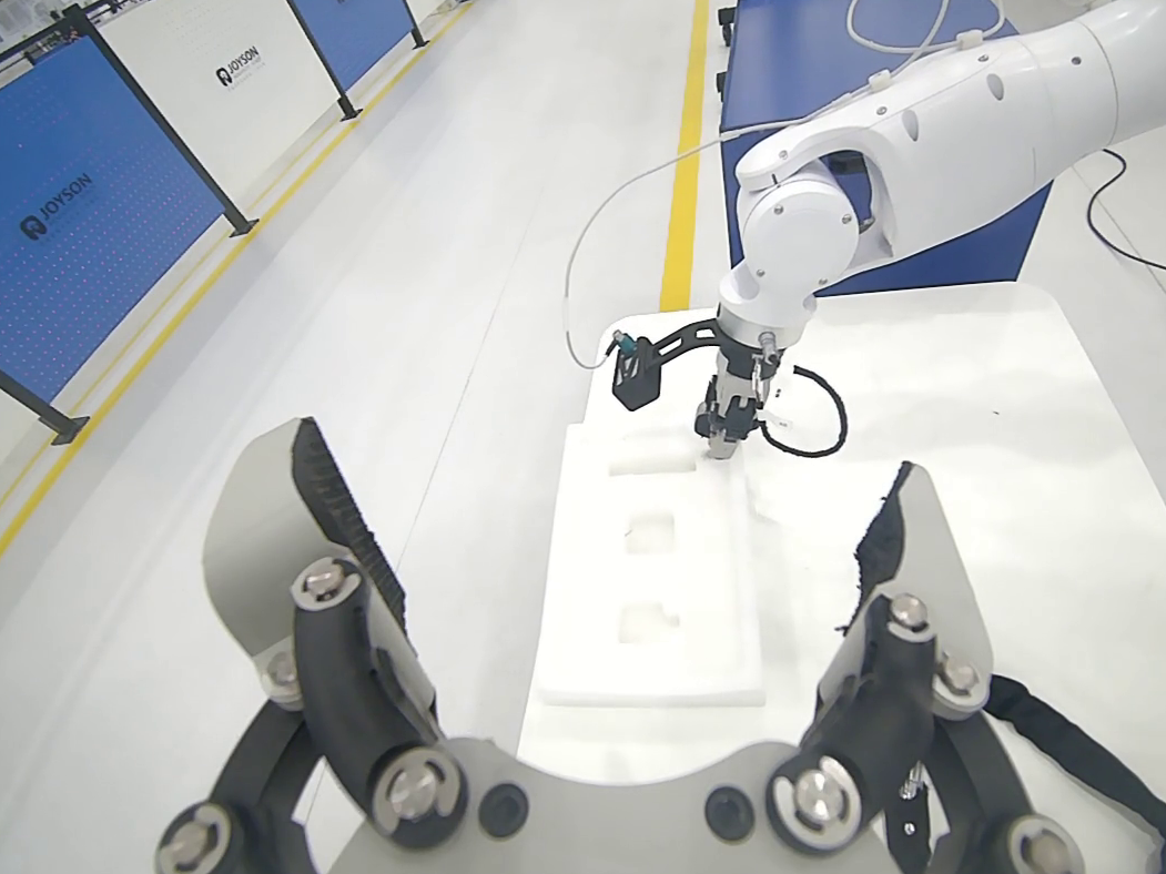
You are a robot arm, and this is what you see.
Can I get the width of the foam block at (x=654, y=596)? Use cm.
About 19.8 centimeters across.
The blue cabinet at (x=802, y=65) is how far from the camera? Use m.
0.739 meters or so.
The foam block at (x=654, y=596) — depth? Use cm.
Estimated at 50.2 centimeters.
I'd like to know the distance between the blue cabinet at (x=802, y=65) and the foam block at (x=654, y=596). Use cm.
The distance is about 75.8 centimeters.
